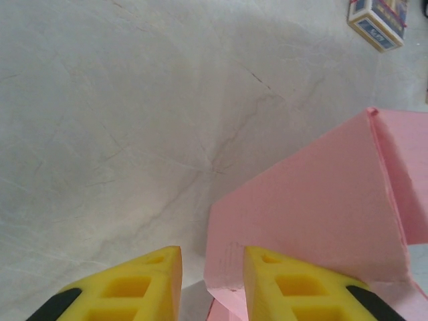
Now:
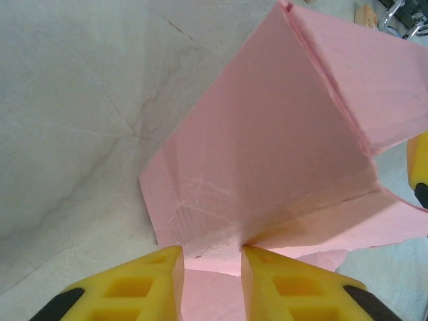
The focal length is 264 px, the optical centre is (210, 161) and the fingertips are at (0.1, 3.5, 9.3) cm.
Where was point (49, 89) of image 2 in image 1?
[156, 128]
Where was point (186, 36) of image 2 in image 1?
[265, 85]
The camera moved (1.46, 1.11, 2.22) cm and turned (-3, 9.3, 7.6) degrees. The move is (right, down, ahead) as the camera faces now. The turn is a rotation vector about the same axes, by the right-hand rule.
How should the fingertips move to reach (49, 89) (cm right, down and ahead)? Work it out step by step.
Match in image 1: (156, 128)
Lens distortion: small
Corrected for the turn = (156, 128) rotated by (3, -9.3, -7.6) degrees = (104, 123)
Parallax in x = 104 - 49 = 55 px
Pixels from centre = 104 - 210 = -106 px
Depth = (focal length × move right - pixels from centre × move ahead) / parallax = (264 × 1.46 - (-106) × 2.22) / 55 = (385.44 - (-235.32)) / 55 = 620.76 / 55 = 11.3 cm
Right of the camera = (x - centre x) × depth / focal length = (49 - 210) × 11.3 / 264 = -6.9 cm
Down from the camera = (y - centre y) × depth / focal length = (89 - 161) × 11.3 / 264 = -3.1 cm
From the fingertips = (right, down, depth) - fingertips = (-6.9, -3.1, 11.3) - (0.1, 3.5, 9.3) = (-7.0, -6.6, 2.0) cm
Would closing now pinch that exact spot? no
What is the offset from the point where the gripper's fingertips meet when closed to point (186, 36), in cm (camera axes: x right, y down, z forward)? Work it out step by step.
Match in image 1: (265, 85)
Lens distortion: small
Corrected for the turn = (265, 85) rotated by (3, -9.3, -7.6) degrees = (211, 67)
Parallax in y = 67 - 36 = 31 px
Pixels from centre = 67 - 161 = -94 px
Depth = (focal length × move down - pixels from centre × move ahead) / parallax = (264 × 1.11 - (-94) × 2.22) / 31 = (293.04 - (-208.68)) / 31 = 501.72 / 31 = 16.2 cm
Right of the camera = (x - centre x) × depth / focal length = (186 - 210) × 16.2 / 264 = -1.5 cm
Down from the camera = (y - centre y) × depth / focal length = (36 - 161) × 16.2 / 264 = -7.7 cm
From the fingertips = (right, down, depth) - fingertips = (-1.5, -7.7, 16.2) - (0.1, 3.5, 9.3) = (-1.6, -11.2, 6.9) cm
Would closing now pinch that exact spot? no
